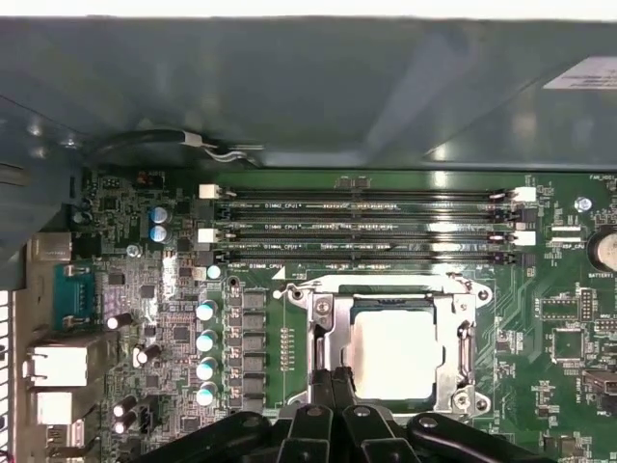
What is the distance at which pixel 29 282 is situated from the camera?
164 millimetres

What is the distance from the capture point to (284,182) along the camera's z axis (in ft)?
0.634

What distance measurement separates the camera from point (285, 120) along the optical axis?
4.95 inches

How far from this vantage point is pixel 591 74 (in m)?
0.085

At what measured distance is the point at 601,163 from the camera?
181 millimetres

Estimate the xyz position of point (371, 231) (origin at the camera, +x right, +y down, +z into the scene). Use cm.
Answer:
(3.2, -0.2, 19.3)

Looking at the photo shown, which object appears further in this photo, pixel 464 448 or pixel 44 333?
pixel 44 333

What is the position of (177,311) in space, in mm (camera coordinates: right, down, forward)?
(-65, 38, 193)

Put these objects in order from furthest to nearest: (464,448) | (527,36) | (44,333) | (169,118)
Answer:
(44,333), (169,118), (464,448), (527,36)

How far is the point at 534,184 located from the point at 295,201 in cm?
12.4

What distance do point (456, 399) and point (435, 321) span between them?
4.1 centimetres

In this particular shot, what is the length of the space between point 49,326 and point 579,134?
9.21 inches

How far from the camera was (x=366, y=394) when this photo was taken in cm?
18.6

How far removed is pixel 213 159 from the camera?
0.179m

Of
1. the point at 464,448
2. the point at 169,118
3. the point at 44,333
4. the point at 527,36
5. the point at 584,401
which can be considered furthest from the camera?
the point at 584,401

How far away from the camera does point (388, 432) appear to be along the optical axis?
10.0 centimetres

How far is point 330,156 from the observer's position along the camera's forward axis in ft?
0.577

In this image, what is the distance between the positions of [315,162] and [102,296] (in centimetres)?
12.7

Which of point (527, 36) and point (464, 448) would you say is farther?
point (464, 448)

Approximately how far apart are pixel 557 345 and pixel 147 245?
0.217m

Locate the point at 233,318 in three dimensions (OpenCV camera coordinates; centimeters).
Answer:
(-3.7, 4.1, 19.2)

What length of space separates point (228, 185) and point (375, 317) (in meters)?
0.098

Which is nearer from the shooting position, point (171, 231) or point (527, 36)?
point (527, 36)
